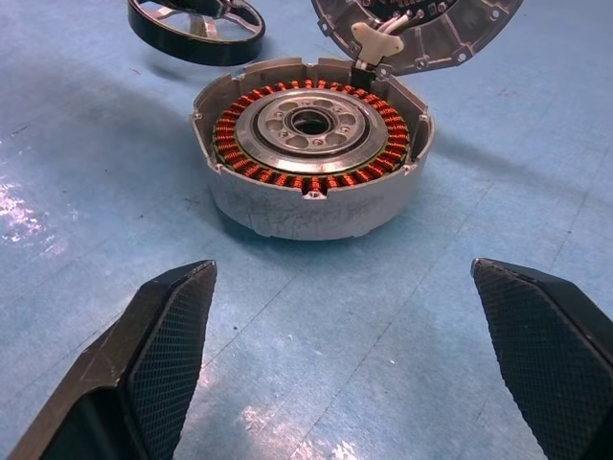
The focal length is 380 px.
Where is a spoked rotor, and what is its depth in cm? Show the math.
Pixel: (196, 50)
Edges: (134, 33), (264, 33)
Span in pixels = 264 - 134 = 130 px
Physical span: about 7.9 cm
Depth = focal length * physical span / span in pixels = 380 * 7.9 / 130 = 23.1 cm
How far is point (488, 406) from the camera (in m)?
0.113
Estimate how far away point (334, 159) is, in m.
0.141
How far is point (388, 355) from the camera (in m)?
0.123
